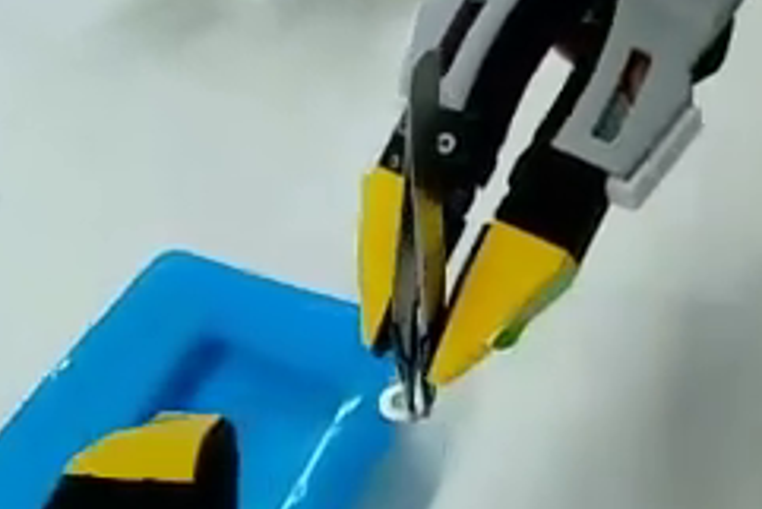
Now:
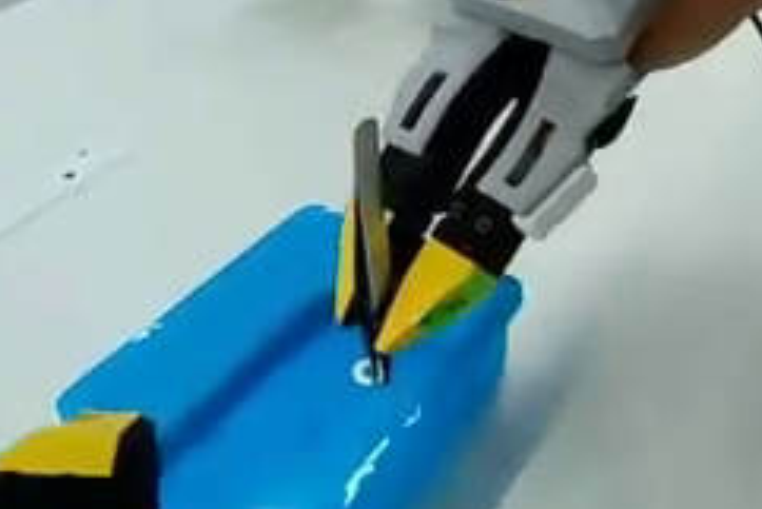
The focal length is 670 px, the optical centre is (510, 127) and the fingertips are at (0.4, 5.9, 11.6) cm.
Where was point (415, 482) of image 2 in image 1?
out of view
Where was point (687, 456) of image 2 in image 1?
[613, 485]
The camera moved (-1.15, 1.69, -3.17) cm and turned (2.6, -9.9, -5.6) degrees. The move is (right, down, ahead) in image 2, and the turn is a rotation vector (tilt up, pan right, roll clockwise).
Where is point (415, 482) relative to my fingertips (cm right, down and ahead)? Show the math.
Same point in image 1: out of view, so can't triangulate
Depth ≈ 23.0 cm
Right of the camera ≈ -3.6 cm
Down from the camera ≈ 13.7 cm
From the fingertips = (right, down, depth) - fingertips = (-3.6, 13.7, 23.0) - (0.4, 5.9, 11.6) = (-4.0, 7.8, 11.4) cm
Would the fingertips close on that exact spot? no
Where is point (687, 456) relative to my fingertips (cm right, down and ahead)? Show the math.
Same point in image 1: (613, 485)
Lens distortion: large, but it mostly cancels out here
Corrected for the turn = (613, 485) rotated by (-2.6, 9.9, 5.6) degrees = (700, 555)
Shift in y = 555 - 456 = 99 px
Pixels from centre = 555 - 127 = 428 px
Depth = (focal length * move down - pixels from centre * move ahead) / shift = (670 * 1.69 - 428 * (-3.17)) / 99 = (1132.3 - (-1356.76)) / 99 = 2489.06 / 99 = 25.1 cm
Right of the camera ≈ 7.5 cm
Down from the camera ≈ 13.9 cm
From the fingertips = (right, down, depth) - fingertips = (7.5, 13.9, 25.1) - (0.4, 5.9, 11.6) = (7.1, 8.0, 13.5) cm
Would the fingertips close on that exact spot? no
